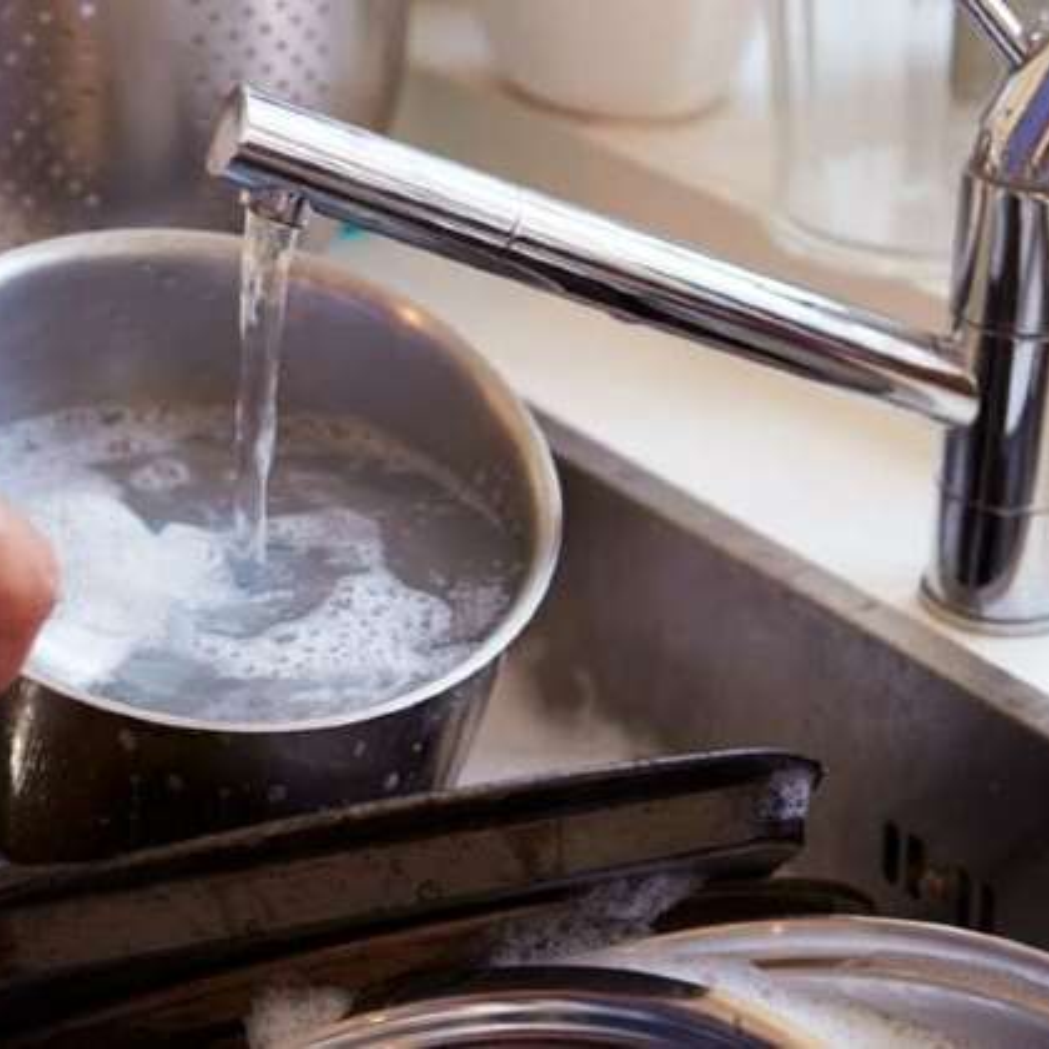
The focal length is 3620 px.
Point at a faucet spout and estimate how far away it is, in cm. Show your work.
Position in the image: (583, 253)
Edges: (223, 126), (972, 395)
Size in the image = √((972 - 223)² + (395 - 126)²) = 796 px
Physical size ≈ 18.1 cm
Distance from the camera = focal length · physical size / size in the image = 3620 · 18.1 / 796 = 82.3 cm
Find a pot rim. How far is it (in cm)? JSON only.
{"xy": [310, 275], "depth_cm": 90.4}
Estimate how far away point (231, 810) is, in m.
0.798
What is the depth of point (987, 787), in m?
0.873
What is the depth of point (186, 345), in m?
0.920
